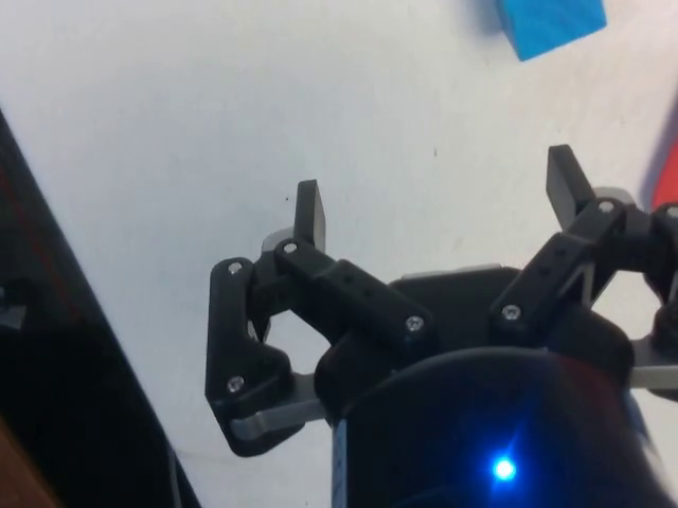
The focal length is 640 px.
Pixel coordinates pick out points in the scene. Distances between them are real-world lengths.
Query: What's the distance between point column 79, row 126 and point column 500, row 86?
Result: Close to 289 mm.
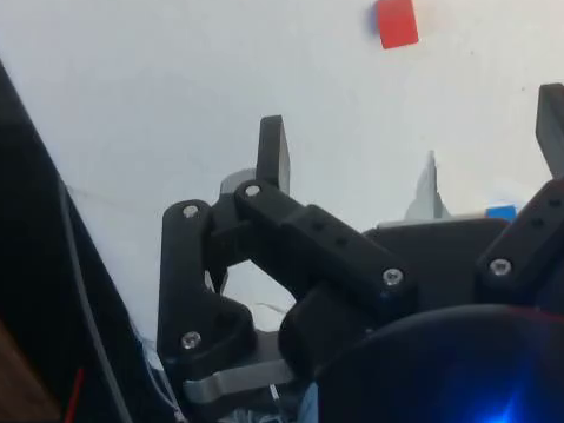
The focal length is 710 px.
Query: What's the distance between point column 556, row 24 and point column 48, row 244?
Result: Close to 1562 mm.
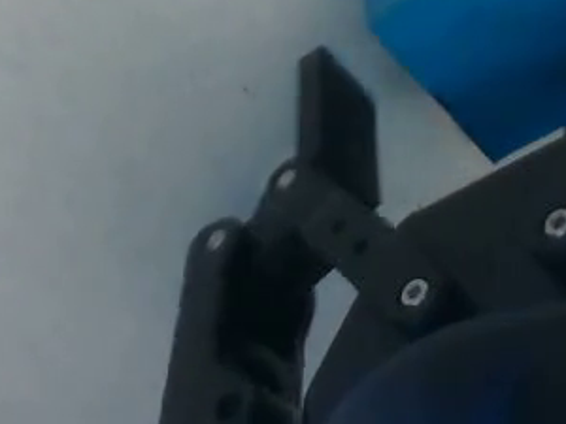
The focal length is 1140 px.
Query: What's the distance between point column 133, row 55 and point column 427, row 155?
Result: Close to 81 mm.
